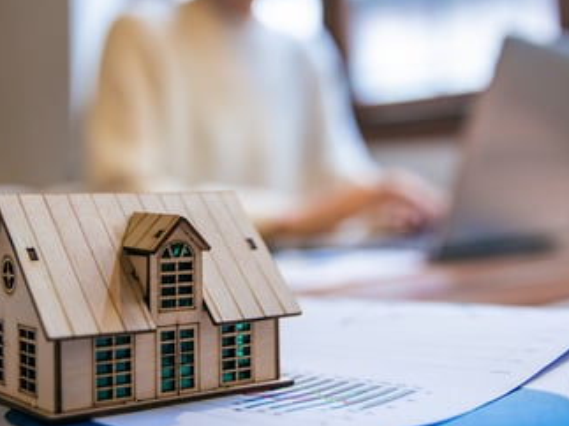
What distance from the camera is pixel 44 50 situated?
9.20 ft

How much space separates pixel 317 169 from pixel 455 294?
1253 millimetres

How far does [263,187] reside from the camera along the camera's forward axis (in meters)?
1.85

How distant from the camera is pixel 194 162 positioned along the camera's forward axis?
177 centimetres

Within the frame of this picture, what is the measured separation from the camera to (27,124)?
114 inches

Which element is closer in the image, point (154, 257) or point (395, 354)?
point (154, 257)

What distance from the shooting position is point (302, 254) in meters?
1.29

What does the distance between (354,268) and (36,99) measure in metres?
2.10

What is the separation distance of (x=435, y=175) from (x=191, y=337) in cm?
186

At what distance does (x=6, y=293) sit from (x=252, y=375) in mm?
104

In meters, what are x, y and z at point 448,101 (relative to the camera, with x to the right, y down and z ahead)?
(0.40, -0.28, 2.13)

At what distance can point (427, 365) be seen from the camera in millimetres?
395

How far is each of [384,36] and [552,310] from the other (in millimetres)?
1849

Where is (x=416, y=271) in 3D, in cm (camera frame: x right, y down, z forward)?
(14, 6, 96)

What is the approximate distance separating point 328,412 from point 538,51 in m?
0.77

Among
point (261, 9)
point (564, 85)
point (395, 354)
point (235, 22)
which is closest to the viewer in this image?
point (395, 354)

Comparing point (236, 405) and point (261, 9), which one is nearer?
point (236, 405)

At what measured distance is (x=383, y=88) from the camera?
231 centimetres

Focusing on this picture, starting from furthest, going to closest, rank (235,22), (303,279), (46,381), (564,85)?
1. (235,22)
2. (564,85)
3. (303,279)
4. (46,381)

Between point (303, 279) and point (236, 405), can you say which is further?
point (303, 279)

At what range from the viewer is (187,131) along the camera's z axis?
176 cm

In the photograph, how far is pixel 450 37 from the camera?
2.17 meters

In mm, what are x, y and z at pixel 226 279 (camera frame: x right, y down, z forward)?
(-24, 27, 352)
